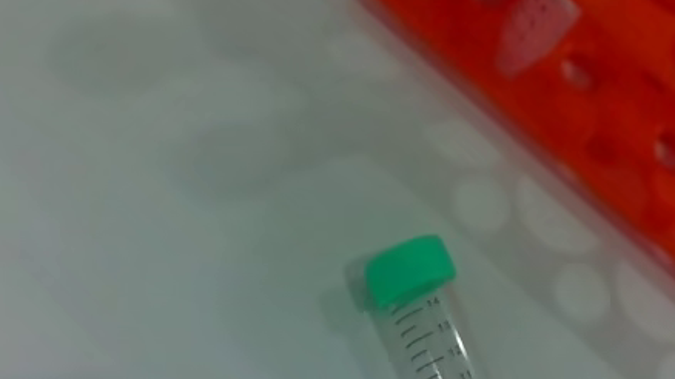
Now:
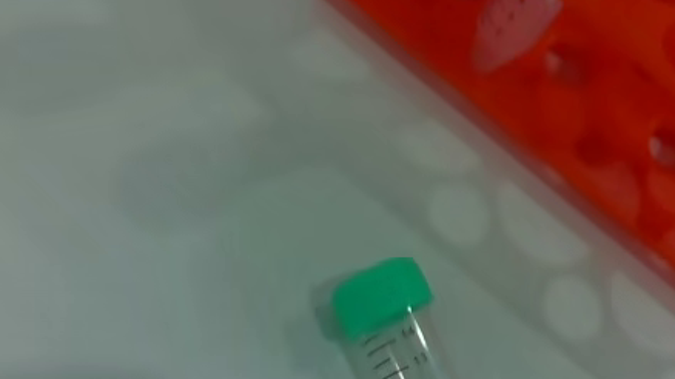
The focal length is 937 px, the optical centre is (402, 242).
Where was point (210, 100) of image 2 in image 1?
[257, 92]
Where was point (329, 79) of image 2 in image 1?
[364, 77]
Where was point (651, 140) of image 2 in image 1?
[656, 144]
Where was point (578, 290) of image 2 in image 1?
[587, 277]
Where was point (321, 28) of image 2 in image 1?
[358, 31]
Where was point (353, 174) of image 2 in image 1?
[385, 164]
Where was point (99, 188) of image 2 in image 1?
[158, 166]
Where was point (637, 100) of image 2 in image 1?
[645, 107]
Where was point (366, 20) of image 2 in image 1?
[398, 26]
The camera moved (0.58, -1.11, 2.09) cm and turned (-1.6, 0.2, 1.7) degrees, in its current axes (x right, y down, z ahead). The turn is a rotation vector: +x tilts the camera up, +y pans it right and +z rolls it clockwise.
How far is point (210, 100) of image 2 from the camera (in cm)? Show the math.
Same point in image 1: (257, 92)
Lens distortion: small
Corrected for the turn = (257, 92) rotated by (1.6, -0.2, -1.7) degrees = (248, 69)
Disparity in x = 248 - 210 = 38 px
Pixels from centre = 248 - 402 = -154 px
Depth = (focal length * move right - pixels from centre * move ahead) / disparity = (937 * 0.58 - (-154) * 2.09) / 38 = (543.46 - (-321.86)) / 38 = 865.32 / 38 = 22.8 cm
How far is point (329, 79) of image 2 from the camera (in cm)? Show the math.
Same point in image 1: (364, 77)
Lens distortion: small
Corrected for the turn = (364, 77) rotated by (1.6, -0.2, -1.7) degrees = (355, 51)
Disparity in y = 51 - 79 = -28 px
Pixels from centre = 51 - 242 = -191 px
Depth = (focal length * move down - pixels from centre * move ahead) / disparity = (937 * (-1.11) - (-191) * 2.09) / (-28) = (-1040.07 - (-399.19)) / (-28) = -640.88 / (-28) = 22.9 cm
